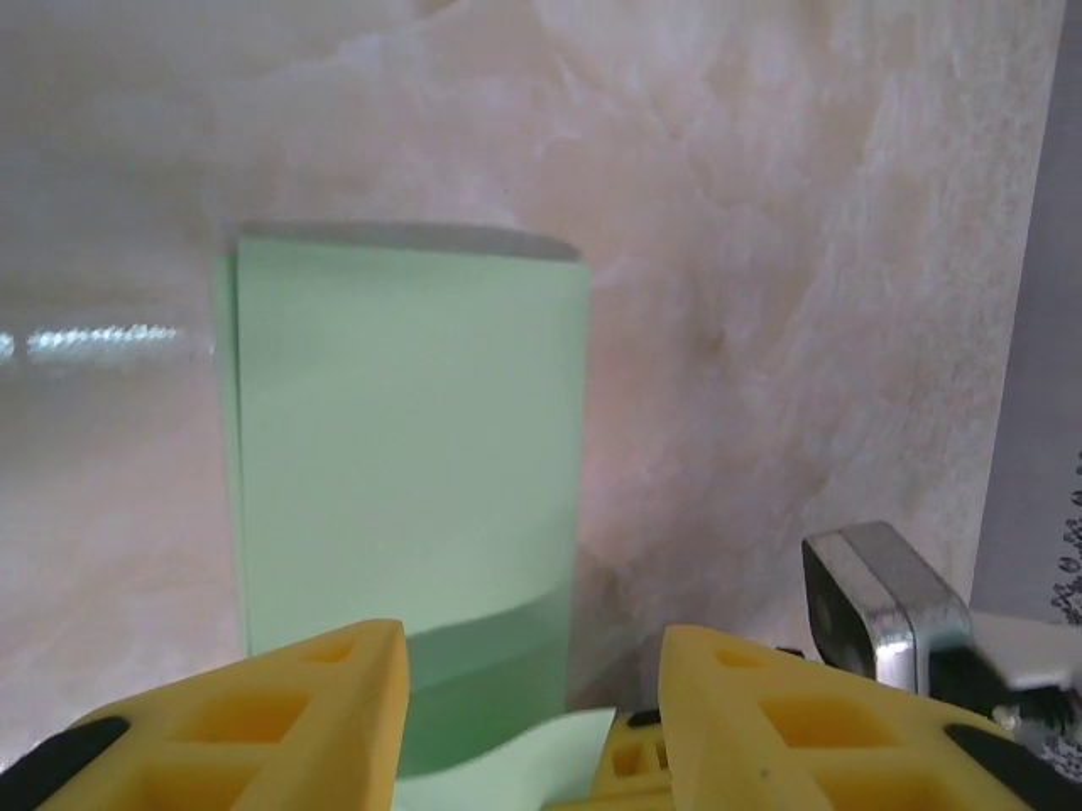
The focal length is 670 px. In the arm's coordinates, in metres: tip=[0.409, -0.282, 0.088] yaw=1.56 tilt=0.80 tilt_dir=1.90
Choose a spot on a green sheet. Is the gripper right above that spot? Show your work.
Green sheet: pixel (403, 362)
Spot straight below the gripper: (307, 519)
Offset right in the picture ≈ 0.026 m
Offset up in the picture ≈ 0.031 m
Picture right, in the arm's axes = (cos(yaw), sin(yaw)) = (cos(1.56), sin(1.56)) = (0.011, 1.000)
Picture up, in the arm's axes = (-sin(yaw), cos(yaw)) = (-1.000, 0.011)
Move = offset right × picture right + offset up × picture up = 0.026 × (0.011, 1.000) + 0.031 × (-1.000, 0.011) = (-0.031, 0.026) m
Target = tip + move = (0.409, -0.282) + (-0.031, 0.026) = (0.378, -0.256) m
Length of the move = √((-0.031)² + 0.026²) = 0.040 m
Lined up (within 0.02 m)? 0.040 ≥ 0.02, so no
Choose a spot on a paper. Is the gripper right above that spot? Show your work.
Paper: pixel (546, 767)
Spot straight below the gripper: (307, 519)
Offset right in the picture ≈ 0.047 m
Offset up in the picture ≈ -0.072 m
Picture right, in the arm's axes = (cos(yaw), sin(yaw)) = (cos(1.56), sin(1.56)) = (0.011, 1.000)
Picture up, in the arm's axes = (-sin(yaw), cos(yaw)) = (-1.000, 0.011)
Move = offset right × picture right + offset up × picture up = 0.047 × (0.011, 1.000) + (-0.072) × (-1.000, 0.011) = (0.073, 0.046) m
Target = tip + move = (0.409, -0.282) + (0.073, 0.046) = (0.482, -0.236) m
Length of the move = √(0.073² + 0.046²) = 0.086 m
Lined up (within 0.02 m)? 0.086 ≥ 0.02, so no
